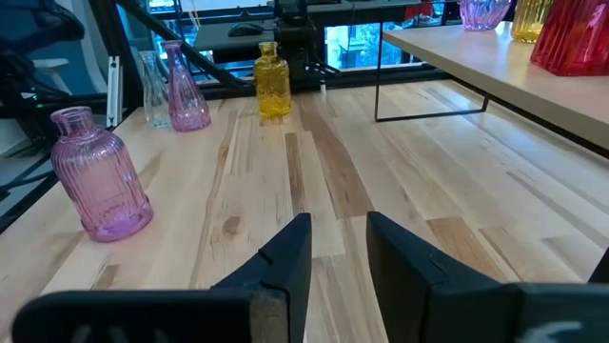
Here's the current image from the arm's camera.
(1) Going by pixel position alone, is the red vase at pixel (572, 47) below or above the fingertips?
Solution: above
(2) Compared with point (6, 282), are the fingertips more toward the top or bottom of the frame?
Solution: top
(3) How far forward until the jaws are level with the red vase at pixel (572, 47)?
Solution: 0.140 m
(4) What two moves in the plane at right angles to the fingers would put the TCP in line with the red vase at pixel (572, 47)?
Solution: 0.176 m to the right / 0.062 m up
